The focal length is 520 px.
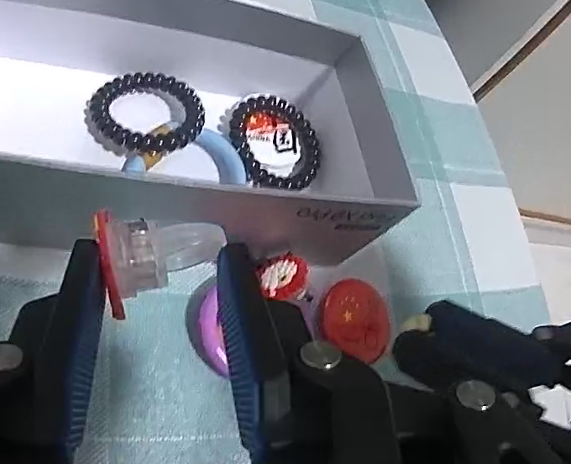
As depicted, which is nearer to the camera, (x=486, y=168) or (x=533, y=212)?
(x=486, y=168)

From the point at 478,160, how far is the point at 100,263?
0.32 m

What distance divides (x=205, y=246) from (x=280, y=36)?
14.8cm

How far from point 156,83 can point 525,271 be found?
0.27 metres

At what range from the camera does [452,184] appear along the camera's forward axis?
1.086 feet

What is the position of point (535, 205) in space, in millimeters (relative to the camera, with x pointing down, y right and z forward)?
(-28, 490, 924)

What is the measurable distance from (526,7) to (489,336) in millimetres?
444

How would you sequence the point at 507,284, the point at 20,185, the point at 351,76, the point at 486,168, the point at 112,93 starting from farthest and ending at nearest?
the point at 486,168 > the point at 507,284 > the point at 351,76 > the point at 112,93 > the point at 20,185

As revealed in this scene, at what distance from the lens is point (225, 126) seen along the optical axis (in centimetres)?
25.5

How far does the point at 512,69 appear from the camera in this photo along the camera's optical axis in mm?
535

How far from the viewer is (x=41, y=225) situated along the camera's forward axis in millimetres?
167

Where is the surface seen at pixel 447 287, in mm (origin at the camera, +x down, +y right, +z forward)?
(34, 94, 289)

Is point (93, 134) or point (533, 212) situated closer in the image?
point (93, 134)

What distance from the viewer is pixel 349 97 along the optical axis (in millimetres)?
250

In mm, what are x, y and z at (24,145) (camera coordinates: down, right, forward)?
(-34, -109, 195)

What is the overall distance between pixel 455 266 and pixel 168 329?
0.18m

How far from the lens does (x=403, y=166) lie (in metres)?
0.22

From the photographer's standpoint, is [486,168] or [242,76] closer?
[242,76]

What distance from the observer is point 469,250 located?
313mm

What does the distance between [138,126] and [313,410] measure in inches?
7.17

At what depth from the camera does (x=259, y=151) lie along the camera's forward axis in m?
0.25

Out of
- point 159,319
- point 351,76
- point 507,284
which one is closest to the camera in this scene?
point 159,319

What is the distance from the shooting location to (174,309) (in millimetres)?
204
